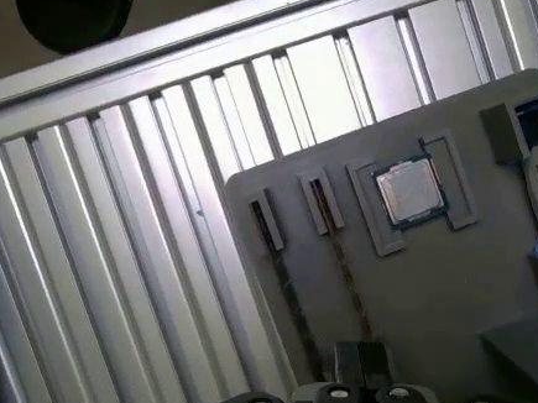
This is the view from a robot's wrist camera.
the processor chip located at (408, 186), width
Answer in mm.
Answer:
About 33 mm.
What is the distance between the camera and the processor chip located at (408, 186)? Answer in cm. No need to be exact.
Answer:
About 28 cm.
